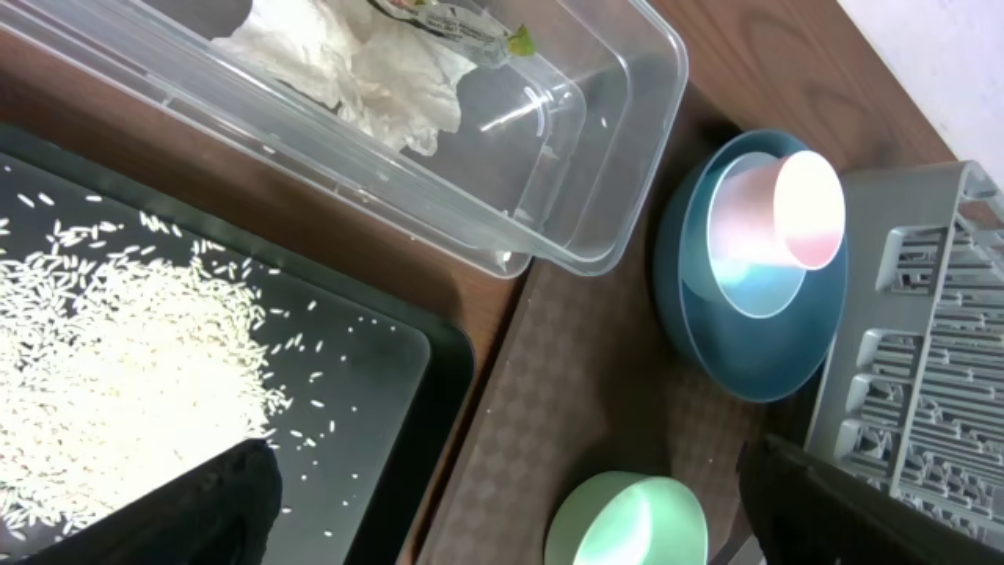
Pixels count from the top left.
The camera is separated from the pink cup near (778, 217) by 31.1 centimeters.
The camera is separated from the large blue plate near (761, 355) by 41.3 centimeters.
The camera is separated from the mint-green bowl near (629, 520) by 37.5 centimeters.
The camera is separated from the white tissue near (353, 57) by 23.8 centimeters.
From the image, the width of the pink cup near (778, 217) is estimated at 8.8 centimeters.
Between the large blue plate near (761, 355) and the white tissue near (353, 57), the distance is 36.9 centimeters.
